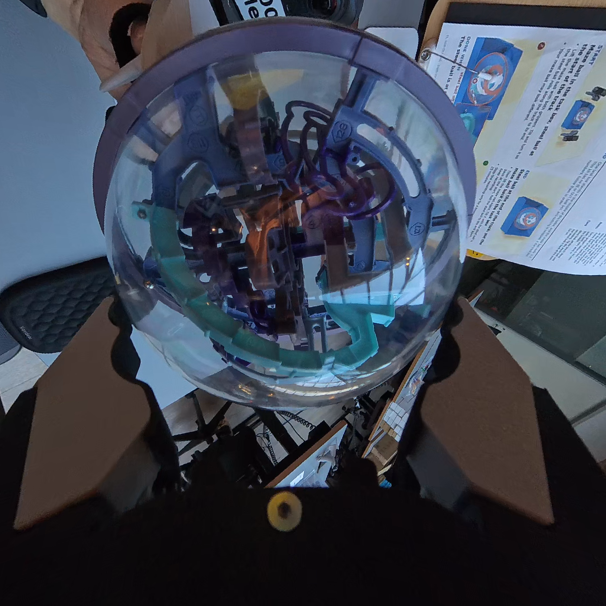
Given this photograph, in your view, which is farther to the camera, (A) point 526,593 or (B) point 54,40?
(B) point 54,40

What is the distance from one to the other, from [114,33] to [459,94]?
0.437m

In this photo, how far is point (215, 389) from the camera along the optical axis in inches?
4.72

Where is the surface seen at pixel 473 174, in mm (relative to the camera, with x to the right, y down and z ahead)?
(60, -46, 110)

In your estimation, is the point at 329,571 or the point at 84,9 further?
the point at 84,9

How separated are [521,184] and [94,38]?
517mm

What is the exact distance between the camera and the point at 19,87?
0.269 metres

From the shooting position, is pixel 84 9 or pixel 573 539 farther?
pixel 84 9

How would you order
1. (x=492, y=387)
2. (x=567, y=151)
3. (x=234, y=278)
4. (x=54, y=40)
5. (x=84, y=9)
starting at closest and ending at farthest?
(x=492, y=387), (x=234, y=278), (x=84, y=9), (x=54, y=40), (x=567, y=151)

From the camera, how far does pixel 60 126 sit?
303 millimetres

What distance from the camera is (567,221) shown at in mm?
449

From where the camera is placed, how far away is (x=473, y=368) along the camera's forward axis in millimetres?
86

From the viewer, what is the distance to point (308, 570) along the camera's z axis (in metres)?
0.044

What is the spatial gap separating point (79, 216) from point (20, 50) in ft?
0.522

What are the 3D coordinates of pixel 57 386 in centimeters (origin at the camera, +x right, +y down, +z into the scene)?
(-6.5, 2.2, 7.5)

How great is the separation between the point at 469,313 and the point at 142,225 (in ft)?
0.389

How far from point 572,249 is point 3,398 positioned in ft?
5.970

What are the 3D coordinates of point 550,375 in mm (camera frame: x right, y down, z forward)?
(3439, 1027, 4363)

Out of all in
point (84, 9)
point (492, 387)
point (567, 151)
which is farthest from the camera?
point (567, 151)

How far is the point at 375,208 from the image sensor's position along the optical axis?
10.2 centimetres

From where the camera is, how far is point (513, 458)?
64mm

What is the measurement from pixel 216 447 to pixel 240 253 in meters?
2.038

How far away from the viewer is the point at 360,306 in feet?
0.352
